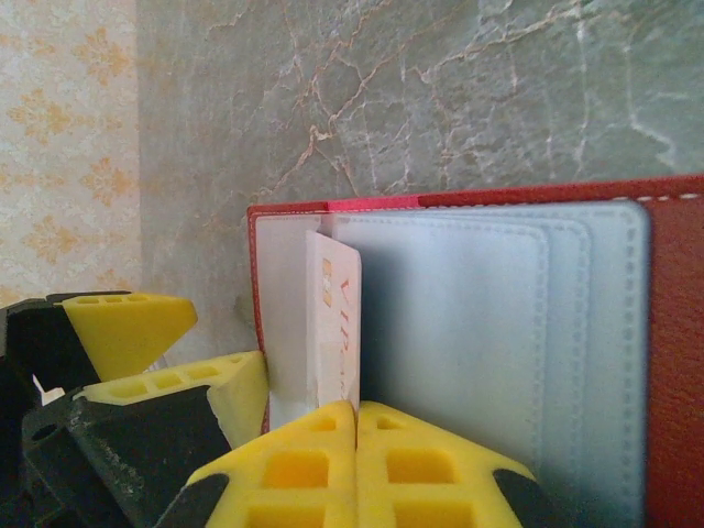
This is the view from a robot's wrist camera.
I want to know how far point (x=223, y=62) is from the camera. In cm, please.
21.0 centimeters.

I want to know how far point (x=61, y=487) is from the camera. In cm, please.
11.5 centimeters.

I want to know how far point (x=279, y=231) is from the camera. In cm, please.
16.0 centimeters.

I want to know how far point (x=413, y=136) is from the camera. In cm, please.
9.7 centimeters.

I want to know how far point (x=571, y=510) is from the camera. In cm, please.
6.8 centimeters.

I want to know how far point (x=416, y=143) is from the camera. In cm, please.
9.6 centimeters.

